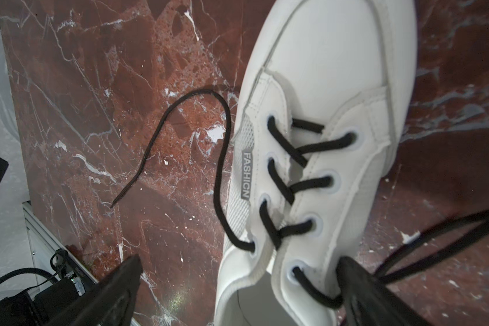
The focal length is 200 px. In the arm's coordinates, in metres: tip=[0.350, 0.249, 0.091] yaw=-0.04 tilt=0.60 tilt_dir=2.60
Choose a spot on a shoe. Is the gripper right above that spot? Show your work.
Shoe: at (327, 67)
Spot straight below the gripper: (240, 256)
Error right in the picture ≈ 0.031 m
Error up in the picture ≈ 0.085 m
Picture right, in the arm's axes = (cos(yaw), sin(yaw)) = (cos(-0.04), sin(-0.04)) = (0.999, -0.040)
Picture up, in the arm's axes = (-sin(yaw), cos(yaw)) = (0.040, 0.999)
Move = error right · picture right + error up · picture up = 0.031 · (0.999, -0.040) + 0.085 · (0.040, 0.999) = (0.034, 0.084) m
Goal = tip + move = (0.350, 0.249) + (0.034, 0.084) = (0.384, 0.333) m
Length of the move = √(0.034² + 0.084²) = 0.091 m
Lined up (within 0.02 m)? 0.091 ≥ 0.02, so no
